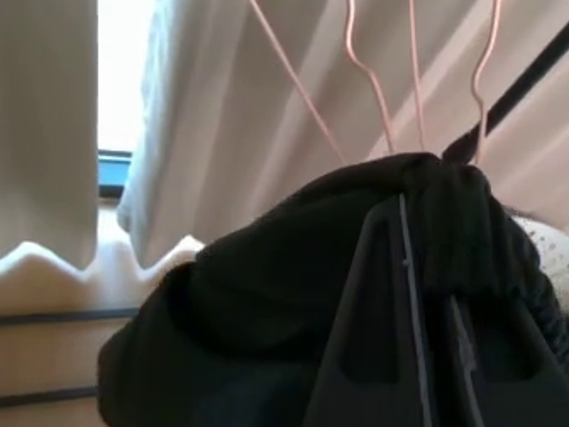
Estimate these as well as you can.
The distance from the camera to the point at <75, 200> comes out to 106.2 cm.
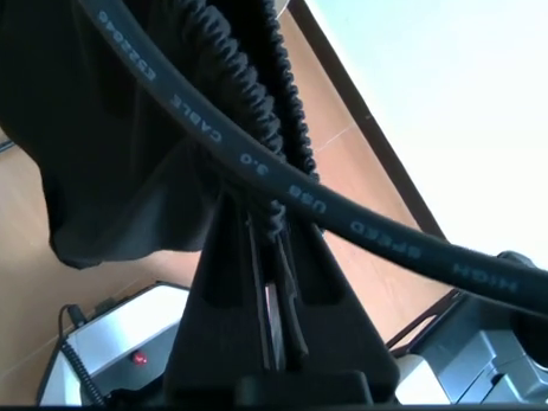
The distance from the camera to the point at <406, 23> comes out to 127.8 cm.
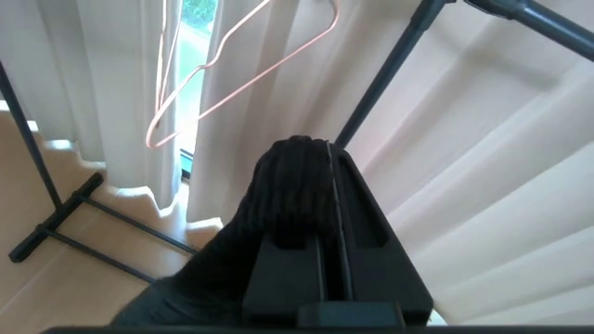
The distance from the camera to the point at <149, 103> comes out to 83.4 cm.
